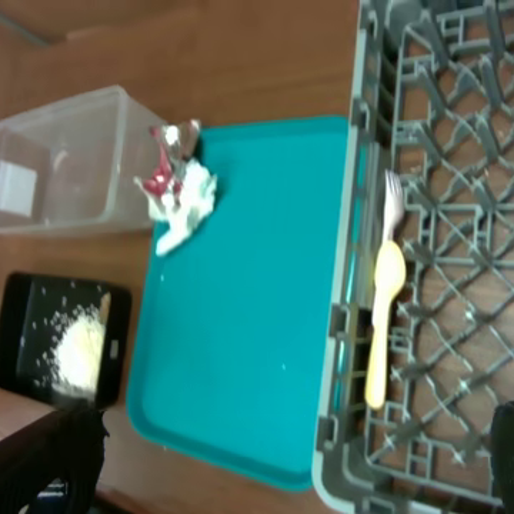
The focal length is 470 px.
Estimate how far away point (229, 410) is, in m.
0.55
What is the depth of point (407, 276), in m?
0.45
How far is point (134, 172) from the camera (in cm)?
61.2
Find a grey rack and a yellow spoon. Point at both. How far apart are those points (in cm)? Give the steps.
Grey rack: at (504, 94), depth ≈ 44.1 cm
Yellow spoon: at (390, 259), depth ≈ 42.9 cm
Gap in the image plane ≈ 19.3 cm
Depth gap = 44.1 − 42.9 = 1.2 cm
Straight-line distance = √(gap in the image plane² + depth gap²) = √(19.3² + 1.2²) = 19.3 cm
